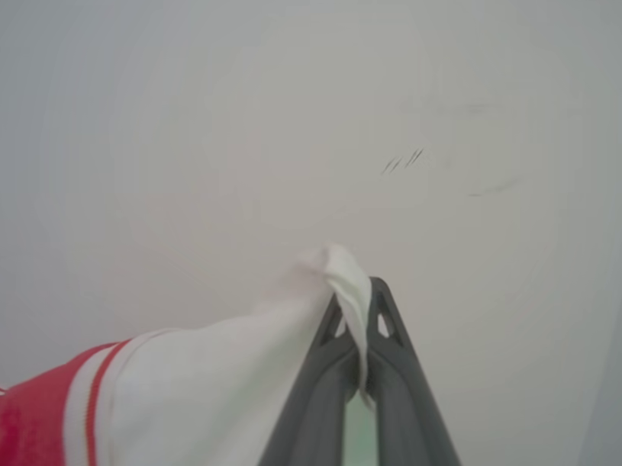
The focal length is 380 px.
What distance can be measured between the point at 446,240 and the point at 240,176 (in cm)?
21.8

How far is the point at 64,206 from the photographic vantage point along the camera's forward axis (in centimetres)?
40.1

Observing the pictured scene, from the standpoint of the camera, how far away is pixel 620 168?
1.203 ft

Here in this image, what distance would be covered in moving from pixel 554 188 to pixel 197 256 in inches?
14.94

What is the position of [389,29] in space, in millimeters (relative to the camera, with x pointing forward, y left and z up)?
(375, -80, 209)

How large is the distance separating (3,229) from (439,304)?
1.490 ft

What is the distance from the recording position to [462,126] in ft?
1.233

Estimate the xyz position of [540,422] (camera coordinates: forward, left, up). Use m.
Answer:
(0.382, -0.246, -0.205)

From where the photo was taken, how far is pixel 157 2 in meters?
0.391

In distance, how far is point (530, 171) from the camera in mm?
375

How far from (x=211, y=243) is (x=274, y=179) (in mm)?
90

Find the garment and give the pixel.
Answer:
(199, 400)

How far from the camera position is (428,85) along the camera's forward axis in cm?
37.6

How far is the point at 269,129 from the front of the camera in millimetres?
379

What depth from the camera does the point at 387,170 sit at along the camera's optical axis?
0.384 metres
